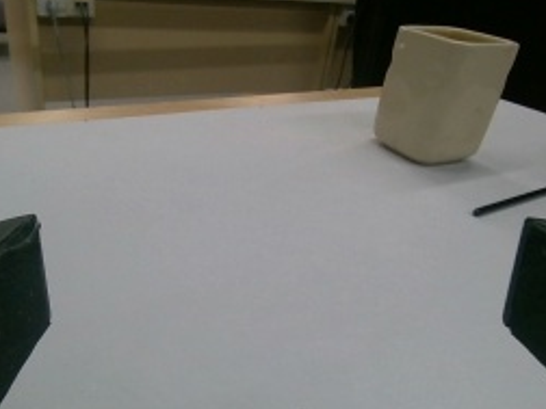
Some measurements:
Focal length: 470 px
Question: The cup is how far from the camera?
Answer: 392 mm

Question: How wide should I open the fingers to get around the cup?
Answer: 99 mm

